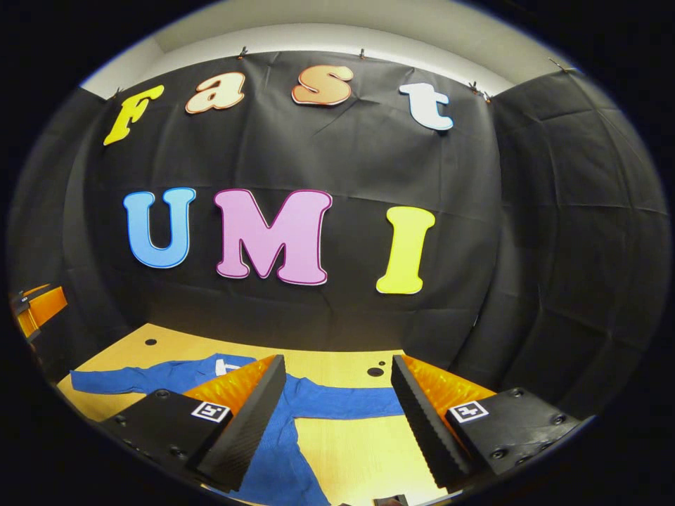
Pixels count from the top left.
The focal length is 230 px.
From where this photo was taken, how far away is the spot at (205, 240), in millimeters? It's 645 mm away.
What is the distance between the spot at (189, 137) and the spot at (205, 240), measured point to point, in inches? 17.3 in or so.
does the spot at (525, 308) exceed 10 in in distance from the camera Yes
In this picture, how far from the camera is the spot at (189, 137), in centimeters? The spot at (189, 137) sits about 56.7 cm away.
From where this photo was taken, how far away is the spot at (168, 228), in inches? Maybe 24.4 in.
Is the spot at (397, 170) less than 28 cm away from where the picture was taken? No
